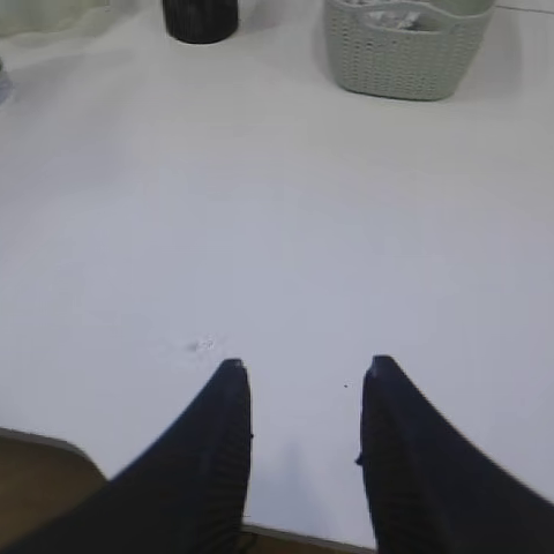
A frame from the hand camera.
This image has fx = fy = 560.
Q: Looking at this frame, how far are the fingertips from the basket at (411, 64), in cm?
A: around 43.6 cm
